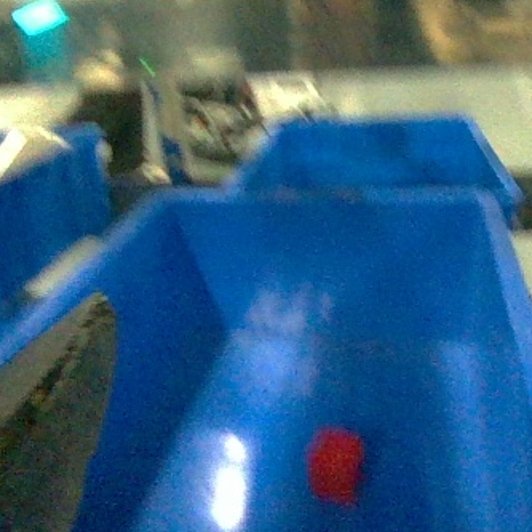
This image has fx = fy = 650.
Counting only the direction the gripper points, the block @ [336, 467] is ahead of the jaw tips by 23.5 centimetres.
